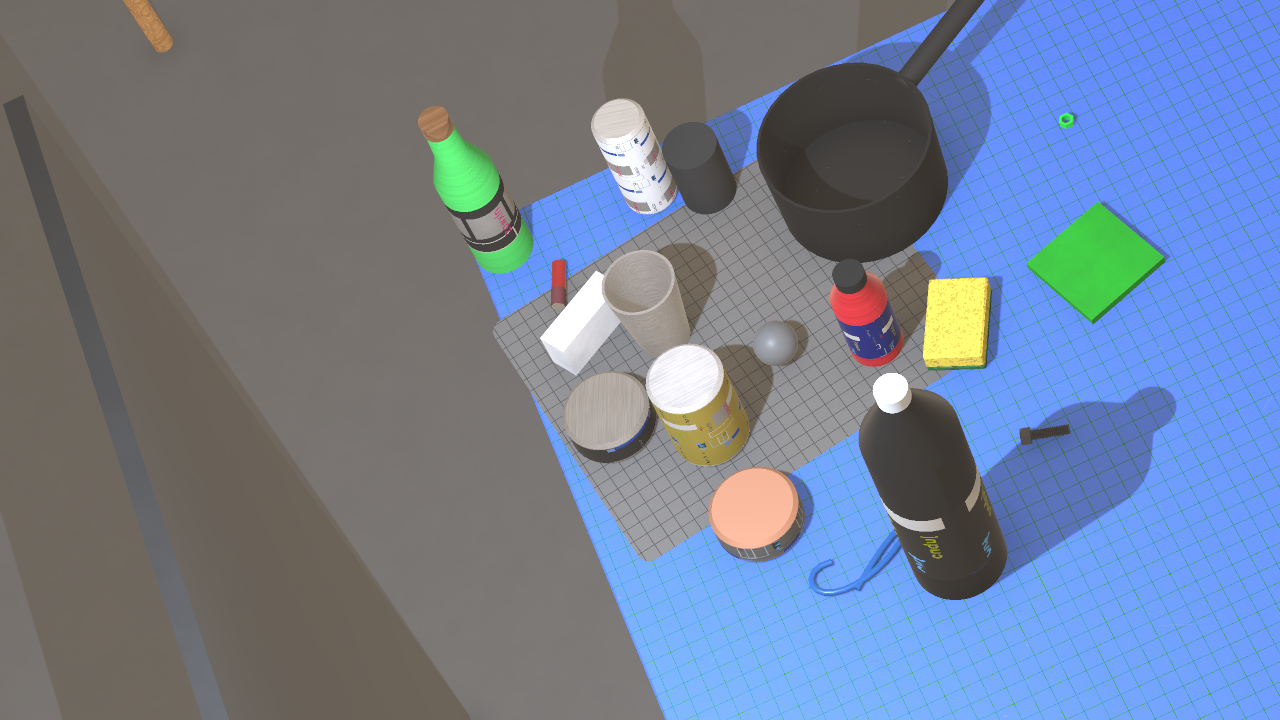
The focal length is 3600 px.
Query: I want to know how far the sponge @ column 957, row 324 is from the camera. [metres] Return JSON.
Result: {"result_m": 3.35}
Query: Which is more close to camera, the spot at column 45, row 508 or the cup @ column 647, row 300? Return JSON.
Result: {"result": "cup @ column 647, row 300"}
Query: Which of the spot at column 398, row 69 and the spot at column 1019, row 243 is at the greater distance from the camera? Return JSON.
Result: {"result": "spot at column 398, row 69"}
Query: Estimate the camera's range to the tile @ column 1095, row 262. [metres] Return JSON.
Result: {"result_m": 3.37}
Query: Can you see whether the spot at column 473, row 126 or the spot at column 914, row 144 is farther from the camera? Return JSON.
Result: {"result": "spot at column 473, row 126"}
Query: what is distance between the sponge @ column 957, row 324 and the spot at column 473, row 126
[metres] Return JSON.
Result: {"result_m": 1.55}
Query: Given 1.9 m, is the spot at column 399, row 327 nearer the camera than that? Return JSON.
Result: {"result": false}
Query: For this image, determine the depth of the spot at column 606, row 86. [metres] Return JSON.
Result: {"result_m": 4.76}
